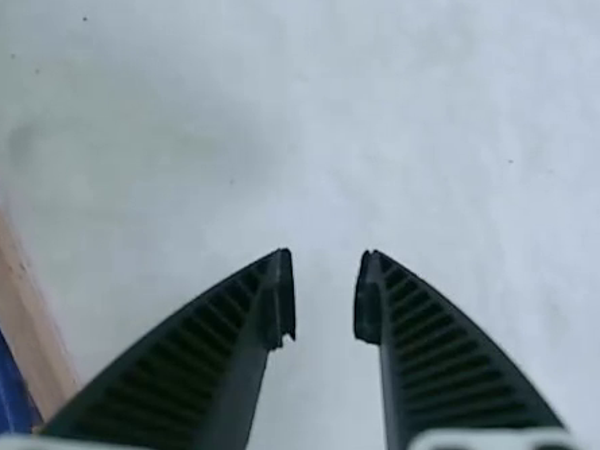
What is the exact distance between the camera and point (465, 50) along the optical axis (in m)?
0.141

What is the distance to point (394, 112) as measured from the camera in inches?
5.88

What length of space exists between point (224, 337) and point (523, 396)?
0.049 meters

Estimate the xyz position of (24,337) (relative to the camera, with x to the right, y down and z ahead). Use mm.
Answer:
(-77, 31, 177)

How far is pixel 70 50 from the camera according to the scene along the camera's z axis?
150 mm

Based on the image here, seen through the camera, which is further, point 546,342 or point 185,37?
point 546,342

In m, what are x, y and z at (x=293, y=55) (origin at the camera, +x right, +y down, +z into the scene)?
(-0.002, -0.041, 0.146)

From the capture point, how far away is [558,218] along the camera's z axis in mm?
157

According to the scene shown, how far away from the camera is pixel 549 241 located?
0.525 ft

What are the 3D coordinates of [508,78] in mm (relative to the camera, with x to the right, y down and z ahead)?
(50, -35, 143)

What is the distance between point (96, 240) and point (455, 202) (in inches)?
3.88

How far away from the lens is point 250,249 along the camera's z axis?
0.169m

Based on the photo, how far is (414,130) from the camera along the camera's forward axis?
5.93 inches

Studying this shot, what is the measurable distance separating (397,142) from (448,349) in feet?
0.220

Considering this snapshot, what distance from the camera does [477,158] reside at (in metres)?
0.152

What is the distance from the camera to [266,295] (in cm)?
11.9

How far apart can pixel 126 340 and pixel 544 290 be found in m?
0.121

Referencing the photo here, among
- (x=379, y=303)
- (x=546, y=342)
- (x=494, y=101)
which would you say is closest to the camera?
(x=379, y=303)

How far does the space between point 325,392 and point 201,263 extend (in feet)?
0.182

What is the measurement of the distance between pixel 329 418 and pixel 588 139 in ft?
0.364

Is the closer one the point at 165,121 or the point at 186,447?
the point at 186,447

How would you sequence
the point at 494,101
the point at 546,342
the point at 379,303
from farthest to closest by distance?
the point at 546,342 > the point at 494,101 > the point at 379,303
